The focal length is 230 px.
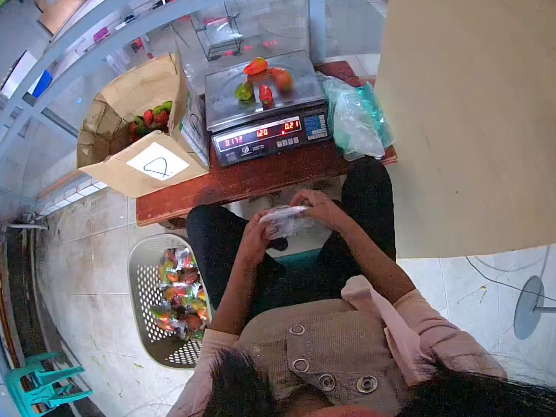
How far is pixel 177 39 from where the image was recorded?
268.6 centimetres

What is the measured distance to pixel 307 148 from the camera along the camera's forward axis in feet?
2.095

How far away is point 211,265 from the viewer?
56.9 centimetres

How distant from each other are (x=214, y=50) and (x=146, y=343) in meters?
4.079

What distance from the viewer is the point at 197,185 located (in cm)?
68.9

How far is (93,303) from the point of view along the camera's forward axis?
1074 mm

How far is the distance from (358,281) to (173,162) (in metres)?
0.521

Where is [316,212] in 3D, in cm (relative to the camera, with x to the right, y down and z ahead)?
(8.7, 1.0, 51.9)

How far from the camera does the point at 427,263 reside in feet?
2.925

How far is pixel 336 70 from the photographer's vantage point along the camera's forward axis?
0.700m

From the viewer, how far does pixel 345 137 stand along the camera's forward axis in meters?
0.603

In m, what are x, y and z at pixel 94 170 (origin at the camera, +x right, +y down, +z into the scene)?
(-0.476, -0.094, 0.454)

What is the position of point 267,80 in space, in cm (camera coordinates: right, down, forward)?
(-3.0, -37.0, 59.6)

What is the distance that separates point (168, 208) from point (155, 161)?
0.678 ft

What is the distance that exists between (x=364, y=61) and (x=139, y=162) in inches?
54.00

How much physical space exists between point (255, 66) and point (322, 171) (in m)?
0.368

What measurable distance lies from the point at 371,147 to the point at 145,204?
0.738m

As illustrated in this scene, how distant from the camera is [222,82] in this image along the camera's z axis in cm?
62.9
